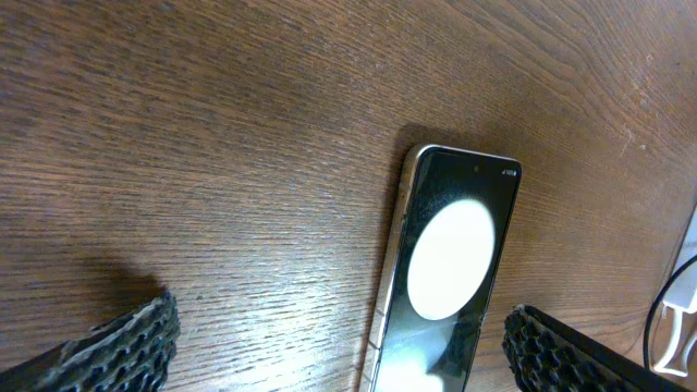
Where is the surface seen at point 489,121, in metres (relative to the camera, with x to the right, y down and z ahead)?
(0.065, -0.035, 0.163)

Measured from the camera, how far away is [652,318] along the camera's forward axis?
415 millimetres

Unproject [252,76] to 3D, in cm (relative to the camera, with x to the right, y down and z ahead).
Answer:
(-2.7, -3.4, 9.9)

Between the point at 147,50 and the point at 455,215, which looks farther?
the point at 455,215

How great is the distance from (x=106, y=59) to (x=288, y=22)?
48 mm

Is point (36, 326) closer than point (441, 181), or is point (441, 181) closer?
point (36, 326)

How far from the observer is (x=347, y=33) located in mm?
114

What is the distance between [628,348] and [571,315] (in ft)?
0.672

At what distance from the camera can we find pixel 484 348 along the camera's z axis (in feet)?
0.675

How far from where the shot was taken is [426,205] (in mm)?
139

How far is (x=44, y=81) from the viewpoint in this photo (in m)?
0.075

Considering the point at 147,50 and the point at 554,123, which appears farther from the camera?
the point at 554,123

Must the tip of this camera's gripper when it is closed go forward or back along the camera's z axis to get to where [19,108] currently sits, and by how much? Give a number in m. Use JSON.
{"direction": "back", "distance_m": 0.021}

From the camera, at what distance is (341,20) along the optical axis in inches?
4.38

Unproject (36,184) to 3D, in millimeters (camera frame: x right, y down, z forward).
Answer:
(-70, -3, 78)

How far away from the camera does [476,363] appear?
204 millimetres

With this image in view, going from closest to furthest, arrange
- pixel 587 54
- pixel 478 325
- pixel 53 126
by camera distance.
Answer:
1. pixel 53 126
2. pixel 478 325
3. pixel 587 54

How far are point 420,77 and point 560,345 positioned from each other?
0.325ft

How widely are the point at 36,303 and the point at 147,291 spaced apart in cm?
2.3

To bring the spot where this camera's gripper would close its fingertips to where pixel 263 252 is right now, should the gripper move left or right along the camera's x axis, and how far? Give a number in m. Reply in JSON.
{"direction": "left", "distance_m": 0.026}

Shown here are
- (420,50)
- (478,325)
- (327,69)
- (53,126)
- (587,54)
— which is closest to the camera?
(53,126)

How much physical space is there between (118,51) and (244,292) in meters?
0.074

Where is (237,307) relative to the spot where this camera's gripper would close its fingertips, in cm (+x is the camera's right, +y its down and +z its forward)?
(-3.4, 0.1, 1.6)

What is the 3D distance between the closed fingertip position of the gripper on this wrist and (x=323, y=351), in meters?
0.049

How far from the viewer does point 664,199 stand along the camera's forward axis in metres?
0.350

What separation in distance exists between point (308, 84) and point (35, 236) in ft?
0.260

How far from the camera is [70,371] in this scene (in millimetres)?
60
